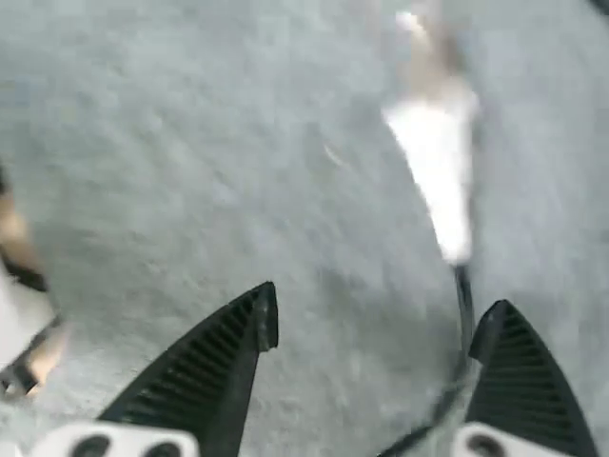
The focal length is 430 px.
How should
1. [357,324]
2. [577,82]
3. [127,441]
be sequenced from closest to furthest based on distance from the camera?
[127,441]
[577,82]
[357,324]

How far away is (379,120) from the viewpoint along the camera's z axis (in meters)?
0.12

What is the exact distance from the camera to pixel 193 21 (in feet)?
0.38

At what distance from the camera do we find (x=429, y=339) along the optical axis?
5.80 inches

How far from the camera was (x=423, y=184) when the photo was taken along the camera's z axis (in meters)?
0.12

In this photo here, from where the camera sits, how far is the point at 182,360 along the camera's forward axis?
3.68 inches

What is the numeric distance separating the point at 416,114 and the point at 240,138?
0.05 m

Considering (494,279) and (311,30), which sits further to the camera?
(494,279)

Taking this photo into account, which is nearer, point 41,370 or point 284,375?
point 284,375

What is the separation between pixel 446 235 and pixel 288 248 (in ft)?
0.16

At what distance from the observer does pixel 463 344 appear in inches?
5.72

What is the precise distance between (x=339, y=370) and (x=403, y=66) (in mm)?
109

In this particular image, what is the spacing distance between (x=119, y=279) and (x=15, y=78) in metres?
0.07

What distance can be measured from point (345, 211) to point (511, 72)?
5.7 centimetres

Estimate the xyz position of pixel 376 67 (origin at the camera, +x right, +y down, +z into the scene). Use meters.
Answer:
(0.016, -0.042, 0.112)

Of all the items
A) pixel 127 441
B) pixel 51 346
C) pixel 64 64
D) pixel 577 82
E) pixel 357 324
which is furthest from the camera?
pixel 51 346

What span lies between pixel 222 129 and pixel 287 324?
0.238 feet

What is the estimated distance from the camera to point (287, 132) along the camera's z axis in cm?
12.4

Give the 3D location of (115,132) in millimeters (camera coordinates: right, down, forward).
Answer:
(-61, -30, 133)

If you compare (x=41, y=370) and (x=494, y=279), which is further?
(x=41, y=370)

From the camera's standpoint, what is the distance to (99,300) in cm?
16.8

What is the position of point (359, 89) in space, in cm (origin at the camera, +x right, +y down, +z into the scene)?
(1.2, -3.7, 11.5)

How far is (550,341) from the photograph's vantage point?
0.14 m
